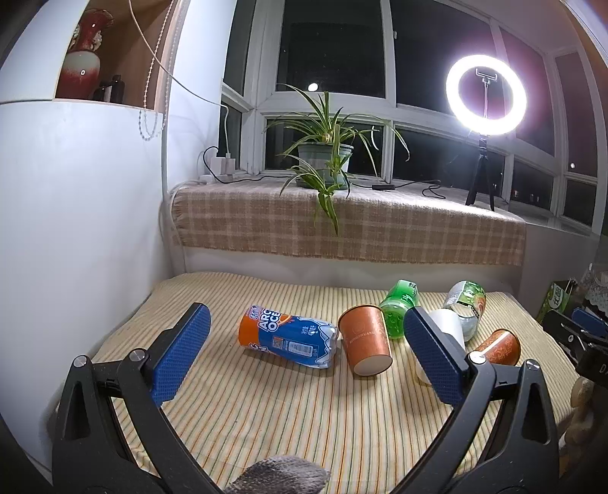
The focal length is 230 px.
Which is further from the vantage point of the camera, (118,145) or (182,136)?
(182,136)

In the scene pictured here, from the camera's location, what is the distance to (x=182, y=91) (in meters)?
0.455

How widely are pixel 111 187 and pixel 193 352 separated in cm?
41.5

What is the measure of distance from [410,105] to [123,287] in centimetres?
142.7

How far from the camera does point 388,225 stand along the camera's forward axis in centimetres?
46.7

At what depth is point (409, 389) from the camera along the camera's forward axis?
22.9cm

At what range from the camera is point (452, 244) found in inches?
18.39

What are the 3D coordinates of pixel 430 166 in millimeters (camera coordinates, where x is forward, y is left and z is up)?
(1138, -717, 437)

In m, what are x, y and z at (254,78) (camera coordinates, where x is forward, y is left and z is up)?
(0.991, 0.269, 0.875)

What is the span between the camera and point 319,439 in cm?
17.4

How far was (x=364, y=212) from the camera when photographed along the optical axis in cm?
46.4

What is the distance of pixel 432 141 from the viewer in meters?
1.091

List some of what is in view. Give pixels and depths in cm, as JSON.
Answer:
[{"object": "striped cloth", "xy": [266, 418], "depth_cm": 19.5}]

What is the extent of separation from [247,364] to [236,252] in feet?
0.964

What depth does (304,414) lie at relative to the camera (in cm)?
20.5

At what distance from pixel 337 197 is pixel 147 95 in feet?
1.579

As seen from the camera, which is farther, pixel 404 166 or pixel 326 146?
pixel 404 166

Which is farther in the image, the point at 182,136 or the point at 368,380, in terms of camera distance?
the point at 182,136
